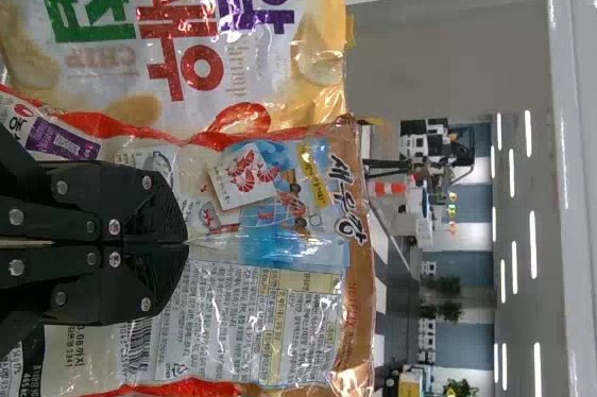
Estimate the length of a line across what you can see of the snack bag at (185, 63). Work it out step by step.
Real size ≈ 22.2 cm
Endpoints: (6, 63), (343, 63)
Size in the image = 343 - 6 = 337 px
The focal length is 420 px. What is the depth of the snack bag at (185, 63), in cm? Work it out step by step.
Depth = focal length · real size / size in the image = 420 · 22.2 / 337 = 27.7 cm
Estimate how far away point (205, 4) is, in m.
0.277
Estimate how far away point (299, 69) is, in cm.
30.5
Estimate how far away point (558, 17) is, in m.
0.277
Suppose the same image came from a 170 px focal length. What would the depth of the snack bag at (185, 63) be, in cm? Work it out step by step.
Depth = focal length · real size / size in the image = 170 · 22.2 / 337 = 11.2 cm
